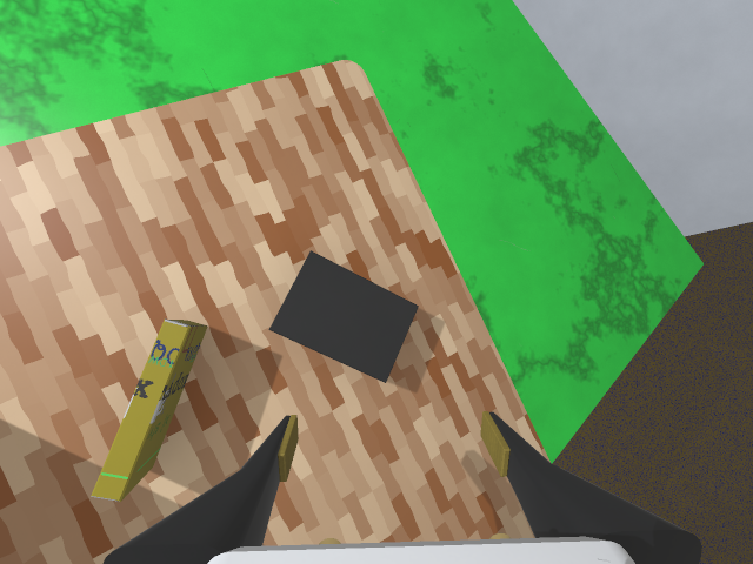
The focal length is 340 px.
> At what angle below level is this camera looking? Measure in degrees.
74 deg
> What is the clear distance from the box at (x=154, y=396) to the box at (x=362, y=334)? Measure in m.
0.038 m
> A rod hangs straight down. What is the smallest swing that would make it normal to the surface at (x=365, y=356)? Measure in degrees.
0 deg
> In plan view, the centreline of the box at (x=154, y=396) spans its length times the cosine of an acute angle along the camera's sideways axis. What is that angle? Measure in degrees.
73 deg
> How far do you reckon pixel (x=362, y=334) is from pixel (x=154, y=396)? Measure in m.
0.115 m
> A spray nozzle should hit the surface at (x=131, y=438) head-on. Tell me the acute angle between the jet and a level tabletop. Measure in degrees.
90 deg
